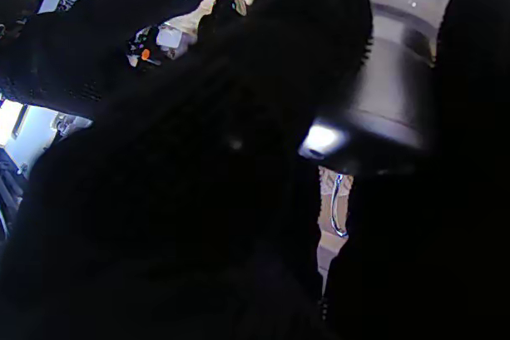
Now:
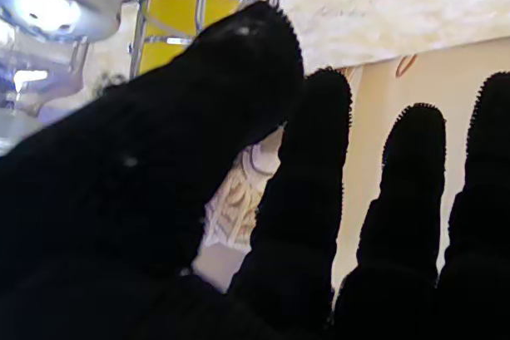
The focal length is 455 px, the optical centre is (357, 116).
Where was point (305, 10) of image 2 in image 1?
hidden
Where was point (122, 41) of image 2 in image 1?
out of view
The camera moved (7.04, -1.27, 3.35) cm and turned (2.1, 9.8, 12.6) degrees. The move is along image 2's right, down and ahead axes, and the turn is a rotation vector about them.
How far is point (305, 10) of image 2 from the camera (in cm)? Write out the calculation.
In image 1: hidden, so can't triangulate
Estimated depth ≈ 33.8 cm
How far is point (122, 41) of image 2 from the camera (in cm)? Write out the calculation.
In image 1: out of view, so can't triangulate
Estimated depth ≈ 42.9 cm
